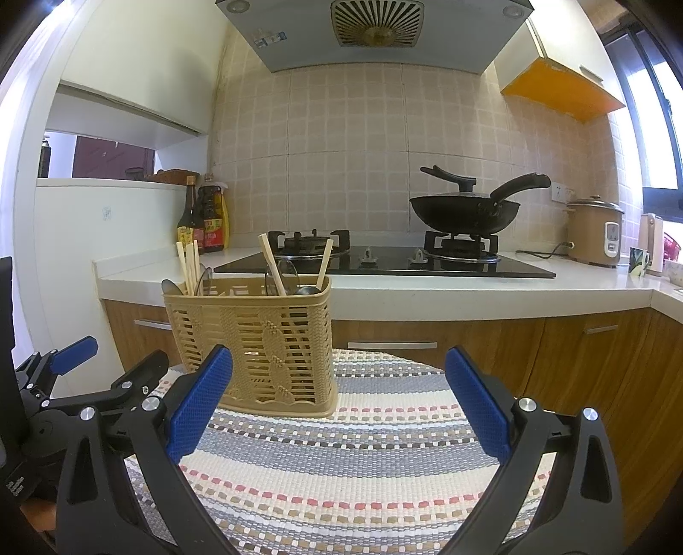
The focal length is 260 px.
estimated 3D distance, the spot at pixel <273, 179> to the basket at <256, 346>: 84.9 centimetres
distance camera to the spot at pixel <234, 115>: 89.2 centimetres
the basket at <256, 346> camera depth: 24.2 centimetres
